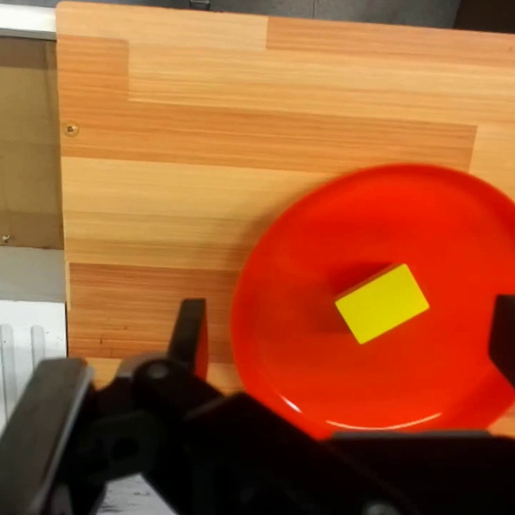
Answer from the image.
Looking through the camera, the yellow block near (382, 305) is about 29.5 centimetres away.
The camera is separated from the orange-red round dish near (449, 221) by 30.1 centimetres.
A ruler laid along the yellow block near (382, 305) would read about 4.6 centimetres.
